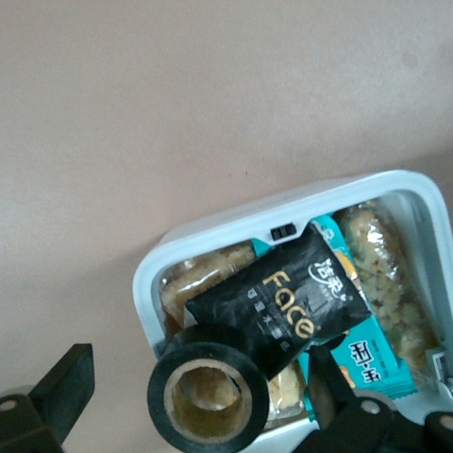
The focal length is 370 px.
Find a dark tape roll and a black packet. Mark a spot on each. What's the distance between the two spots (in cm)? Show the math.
Dark tape roll: pixel (192, 428), depth ≈ 15.3 cm
Black packet: pixel (294, 296), depth ≈ 17.0 cm
Offset across the image ≈ 7.0 cm
Depth offset = 17.0 - 15.3 = 1.7 cm
Straight-line distance = √(offset across the image² + depth offset²) = √(7.0² + 1.7²) = 7.2 cm
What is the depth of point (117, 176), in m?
0.269
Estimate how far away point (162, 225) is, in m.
0.276
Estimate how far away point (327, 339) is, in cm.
17.4
